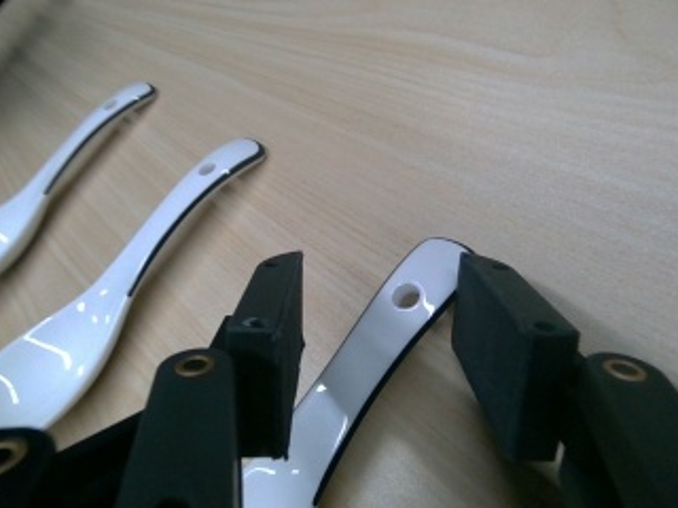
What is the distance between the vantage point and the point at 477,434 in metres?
0.100

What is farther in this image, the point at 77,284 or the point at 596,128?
the point at 77,284

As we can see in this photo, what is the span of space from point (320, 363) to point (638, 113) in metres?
0.101

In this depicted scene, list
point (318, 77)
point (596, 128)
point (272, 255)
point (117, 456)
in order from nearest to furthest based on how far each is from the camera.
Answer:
point (117, 456) → point (596, 128) → point (272, 255) → point (318, 77)

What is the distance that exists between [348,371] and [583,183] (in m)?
0.074

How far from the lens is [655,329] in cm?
9.4

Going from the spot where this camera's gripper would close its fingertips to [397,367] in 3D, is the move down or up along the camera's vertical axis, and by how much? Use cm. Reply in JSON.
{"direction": "down", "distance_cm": 2.1}

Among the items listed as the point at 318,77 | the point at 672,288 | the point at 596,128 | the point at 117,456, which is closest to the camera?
the point at 117,456

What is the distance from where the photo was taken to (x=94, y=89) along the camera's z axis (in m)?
0.249

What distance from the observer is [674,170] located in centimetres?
10.4

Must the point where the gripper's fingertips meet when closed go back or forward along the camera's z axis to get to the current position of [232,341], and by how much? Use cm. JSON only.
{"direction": "back", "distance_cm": 4.3}

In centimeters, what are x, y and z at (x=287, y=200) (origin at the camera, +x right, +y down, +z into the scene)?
(-1.7, -1.8, 15.3)

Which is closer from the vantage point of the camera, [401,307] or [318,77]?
[401,307]

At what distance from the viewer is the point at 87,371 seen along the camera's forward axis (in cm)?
14.7

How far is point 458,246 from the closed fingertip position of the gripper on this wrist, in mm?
25

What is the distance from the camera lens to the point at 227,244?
15.6 cm

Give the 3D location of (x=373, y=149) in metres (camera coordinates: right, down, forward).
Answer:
(0.011, -0.033, 0.146)

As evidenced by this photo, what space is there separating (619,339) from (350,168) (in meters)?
0.087

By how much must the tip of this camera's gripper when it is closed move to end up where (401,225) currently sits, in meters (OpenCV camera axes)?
(0.010, -0.015, 0.018)

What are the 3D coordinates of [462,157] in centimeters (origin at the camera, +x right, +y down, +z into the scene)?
(3.5, -2.7, 13.0)

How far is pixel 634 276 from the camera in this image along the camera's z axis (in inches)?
3.91

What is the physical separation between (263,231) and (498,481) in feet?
0.320

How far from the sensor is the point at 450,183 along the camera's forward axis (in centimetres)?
12.8

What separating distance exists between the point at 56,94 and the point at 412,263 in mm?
257

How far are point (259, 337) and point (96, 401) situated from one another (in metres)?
0.115

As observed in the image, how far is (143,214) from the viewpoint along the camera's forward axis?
0.184 m

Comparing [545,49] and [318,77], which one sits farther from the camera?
[318,77]
